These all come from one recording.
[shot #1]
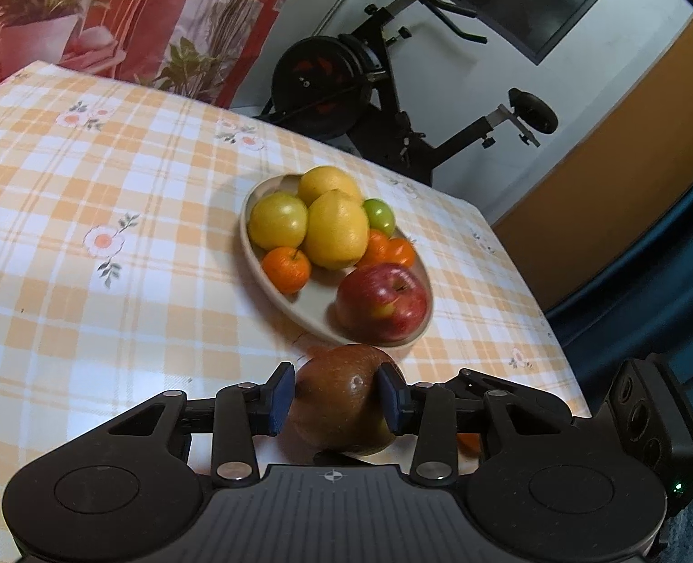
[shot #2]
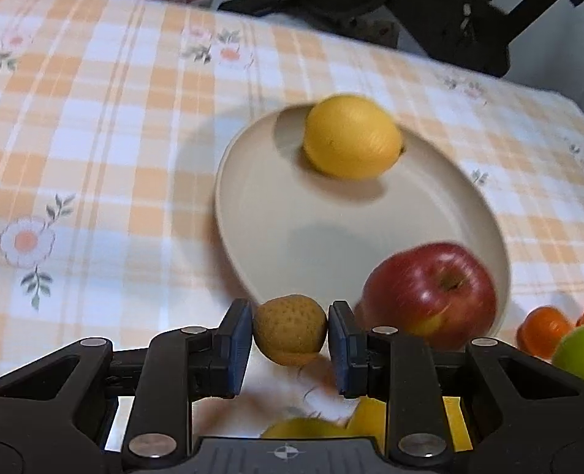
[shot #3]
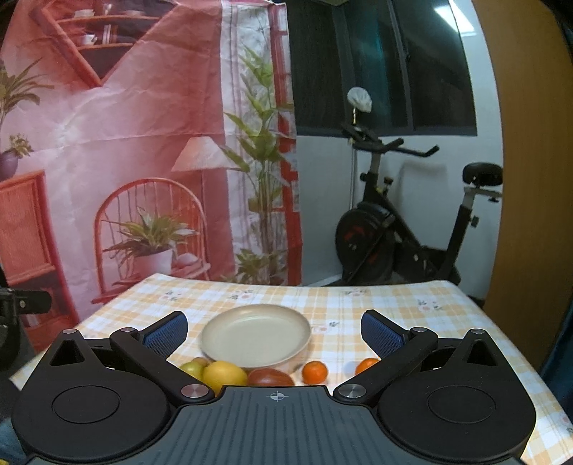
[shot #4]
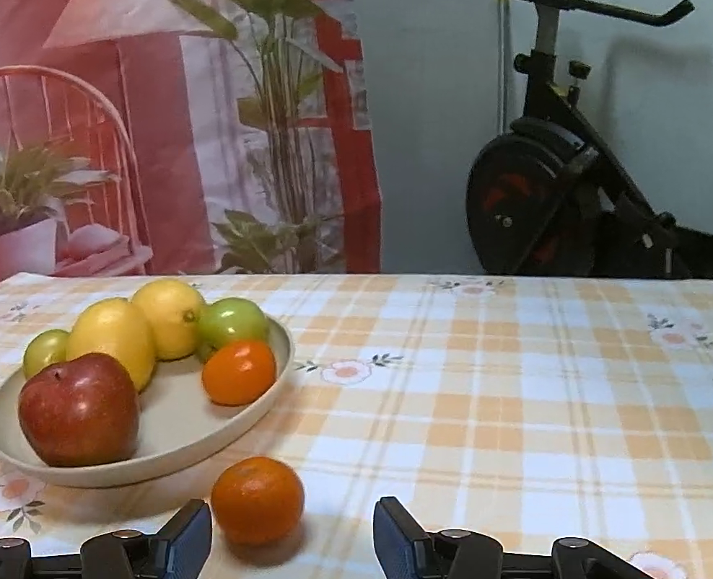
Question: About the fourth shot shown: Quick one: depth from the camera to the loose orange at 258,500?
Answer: 7.4 inches

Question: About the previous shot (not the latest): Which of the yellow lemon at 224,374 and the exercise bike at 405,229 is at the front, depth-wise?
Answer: The yellow lemon

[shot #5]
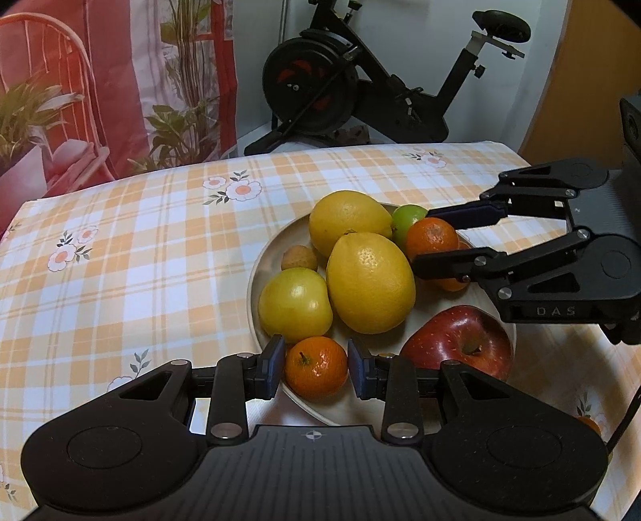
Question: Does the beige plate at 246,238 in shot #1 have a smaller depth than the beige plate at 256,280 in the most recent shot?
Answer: Nope

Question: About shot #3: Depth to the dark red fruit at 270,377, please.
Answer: 11.7 inches

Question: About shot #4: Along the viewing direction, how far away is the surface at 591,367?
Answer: 12.4 inches

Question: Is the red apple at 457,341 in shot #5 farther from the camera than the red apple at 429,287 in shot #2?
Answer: Nope

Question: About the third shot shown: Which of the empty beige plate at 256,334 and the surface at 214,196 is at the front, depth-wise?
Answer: The empty beige plate at 256,334

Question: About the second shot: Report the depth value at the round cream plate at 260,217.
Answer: 10.5 inches

